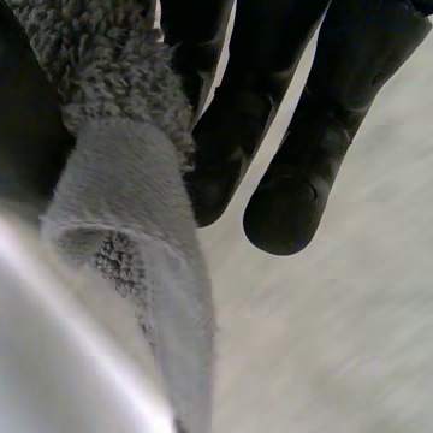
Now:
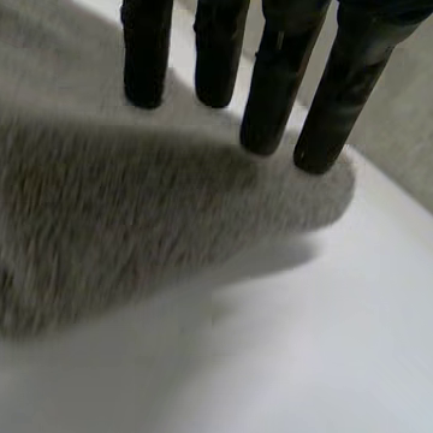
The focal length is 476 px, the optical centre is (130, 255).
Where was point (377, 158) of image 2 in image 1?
[104, 323]
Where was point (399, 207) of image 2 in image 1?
[111, 379]
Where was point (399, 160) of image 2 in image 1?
[122, 327]
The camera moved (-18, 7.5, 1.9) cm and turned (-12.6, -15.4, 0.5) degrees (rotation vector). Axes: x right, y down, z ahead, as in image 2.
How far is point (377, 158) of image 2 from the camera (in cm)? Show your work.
Same point in image 1: (104, 323)
Lens distortion: small
Corrected for the turn = (104, 323) rotated by (12.6, 15.4, -0.5) degrees = (234, 217)
Disparity in x = 234 − 377 = -143 px
Pixels from centre = 234 − 130 = 104 px
Depth = (focal length × move right − pixels from centre × move ahead) / disparity = (476 × (-18) − 104 × 1.9) / (-143) = (-8568 − 197.6) / (-143) = -8765.6 / (-143) = 61.3 cm
